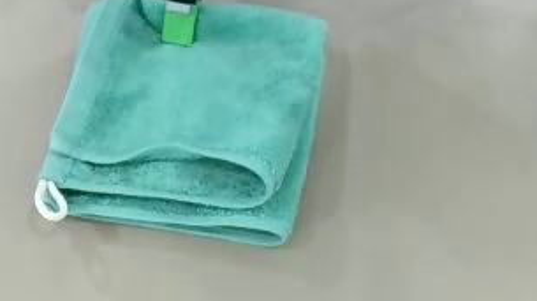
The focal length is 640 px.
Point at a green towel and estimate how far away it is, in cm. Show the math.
Pixel: (176, 138)
Edges: (64, 100), (313, 132)
Span in pixels = sqrt((313 - 64)^2 + (132 - 100)^2) = 251 px
Physical span ≈ 17.1 cm
Distance = focal length * physical span / span in pixels = 640 * 17.1 / 251 = 43.6 cm
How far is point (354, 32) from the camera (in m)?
0.474
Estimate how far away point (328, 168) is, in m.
0.419
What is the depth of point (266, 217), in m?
0.385
